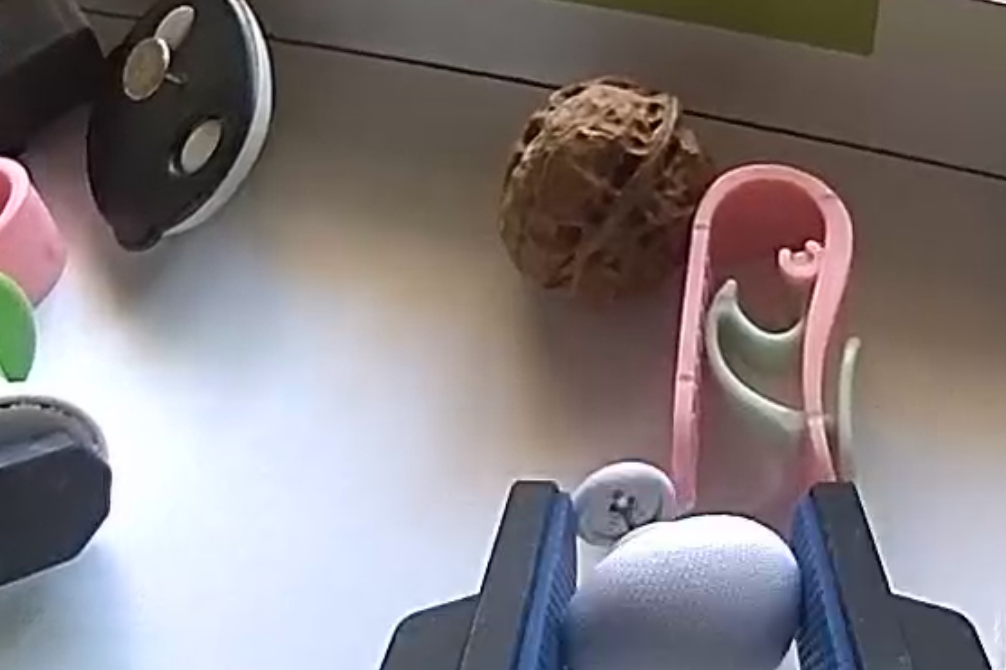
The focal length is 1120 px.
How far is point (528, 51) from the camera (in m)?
0.182
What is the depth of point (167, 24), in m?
0.173
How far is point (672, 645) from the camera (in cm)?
10.2
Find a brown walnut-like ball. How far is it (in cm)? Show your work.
Position in the image: (604, 188)
Edges: (567, 294), (639, 87)
Apparent span = √((639 - 567)² + (294 - 87)²) = 219 px
Actual span ≈ 2.9 cm
Depth = focal length · actual span / apparent span = 1120 · 2.9 / 219 = 14.8 cm
